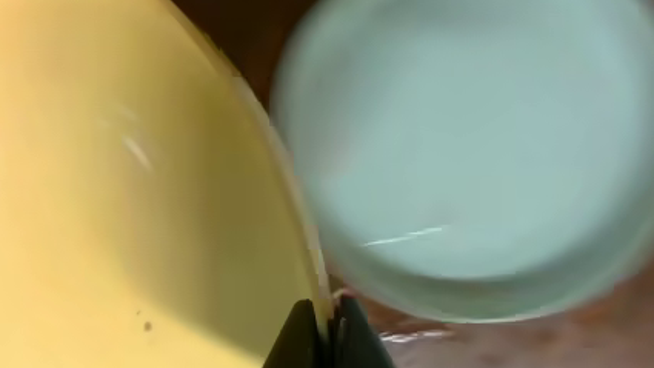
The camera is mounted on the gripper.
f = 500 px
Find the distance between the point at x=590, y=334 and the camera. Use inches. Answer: Around 9.8 inches.
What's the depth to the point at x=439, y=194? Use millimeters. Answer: Around 257 millimeters.
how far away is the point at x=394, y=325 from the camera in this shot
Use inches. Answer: Around 10.4 inches.
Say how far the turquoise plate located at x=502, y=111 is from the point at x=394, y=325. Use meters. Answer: Around 0.122 meters.
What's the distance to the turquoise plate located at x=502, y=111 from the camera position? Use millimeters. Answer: Around 249 millimeters.
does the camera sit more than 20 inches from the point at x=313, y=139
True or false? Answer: False.
